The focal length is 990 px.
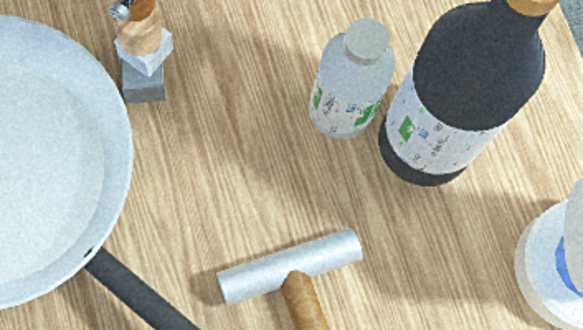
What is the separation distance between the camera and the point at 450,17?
630 mm

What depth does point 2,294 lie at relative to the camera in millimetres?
737

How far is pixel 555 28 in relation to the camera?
0.855m

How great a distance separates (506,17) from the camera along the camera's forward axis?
556 mm
